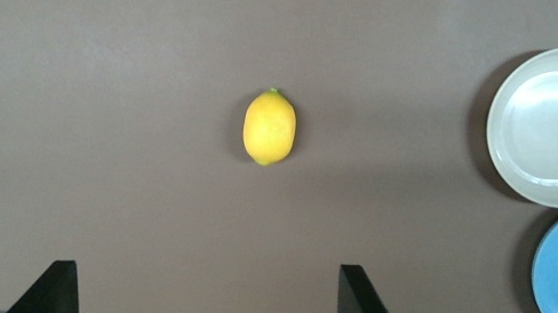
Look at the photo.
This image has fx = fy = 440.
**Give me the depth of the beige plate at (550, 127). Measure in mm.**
Roughly 544 millimeters

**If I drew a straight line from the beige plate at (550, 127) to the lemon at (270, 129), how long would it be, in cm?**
Roughly 35.1 centimeters

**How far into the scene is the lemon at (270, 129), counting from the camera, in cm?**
Roughly 51.4 centimeters

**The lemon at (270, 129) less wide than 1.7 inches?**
No

